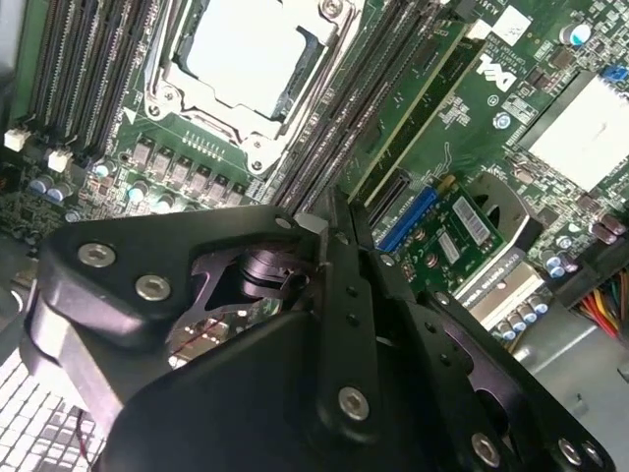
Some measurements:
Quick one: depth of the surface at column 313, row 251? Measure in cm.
12.5 cm
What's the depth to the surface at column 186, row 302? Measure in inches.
2.9 in
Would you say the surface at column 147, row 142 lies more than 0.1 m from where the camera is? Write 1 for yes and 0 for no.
1
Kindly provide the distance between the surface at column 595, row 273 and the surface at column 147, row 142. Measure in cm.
25.2 cm
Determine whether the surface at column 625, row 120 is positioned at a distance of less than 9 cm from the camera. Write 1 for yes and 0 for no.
0
